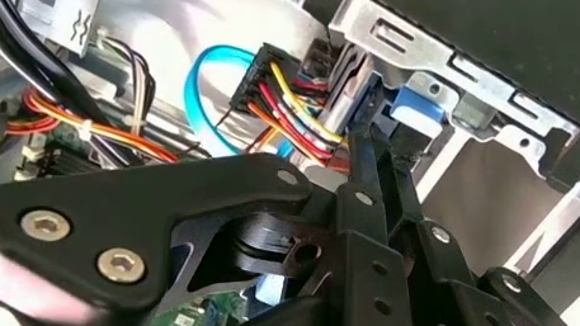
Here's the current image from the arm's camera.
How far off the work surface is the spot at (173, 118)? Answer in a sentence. It's 0.0 in up.
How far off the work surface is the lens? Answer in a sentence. It's 12.6 in up.
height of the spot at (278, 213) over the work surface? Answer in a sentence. It's 8.8 in up.
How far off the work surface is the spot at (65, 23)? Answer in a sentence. It's 2.3 in up.
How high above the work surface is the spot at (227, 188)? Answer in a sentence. It's 9.1 in up.
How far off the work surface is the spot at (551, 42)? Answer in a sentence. It's 6.9 in up.
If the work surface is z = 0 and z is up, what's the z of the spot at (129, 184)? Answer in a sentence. Its height is 9.5 in.
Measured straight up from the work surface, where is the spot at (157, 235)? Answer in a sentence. Its height is 9.9 in.
